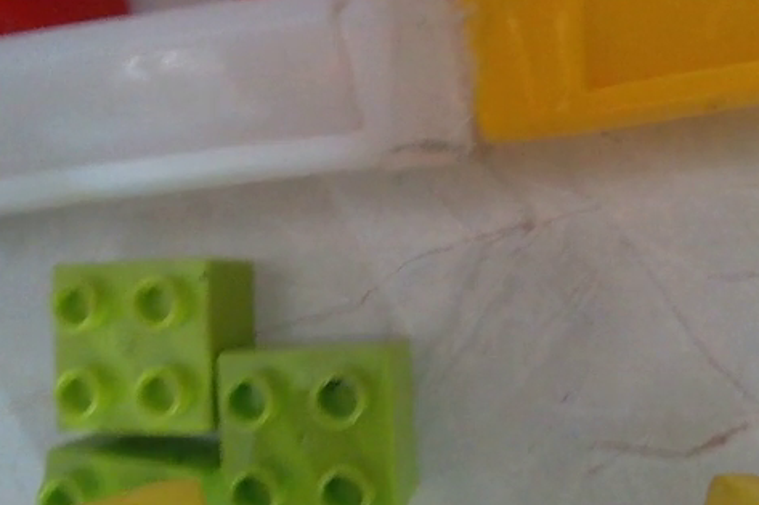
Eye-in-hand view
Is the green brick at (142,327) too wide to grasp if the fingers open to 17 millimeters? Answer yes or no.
Yes
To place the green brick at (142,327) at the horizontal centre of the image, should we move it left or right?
Right
